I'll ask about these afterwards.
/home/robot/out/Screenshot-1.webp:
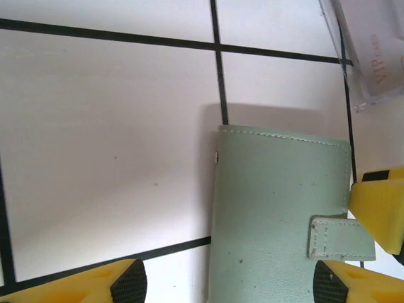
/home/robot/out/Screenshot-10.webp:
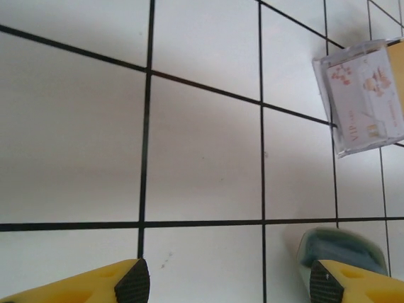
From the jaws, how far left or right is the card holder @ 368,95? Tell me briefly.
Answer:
141 millimeters right, roughly.
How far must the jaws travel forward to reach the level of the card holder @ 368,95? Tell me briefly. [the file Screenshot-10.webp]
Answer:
Something like 216 millimeters.
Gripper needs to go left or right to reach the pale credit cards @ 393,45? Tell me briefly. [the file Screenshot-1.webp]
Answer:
The answer is right.
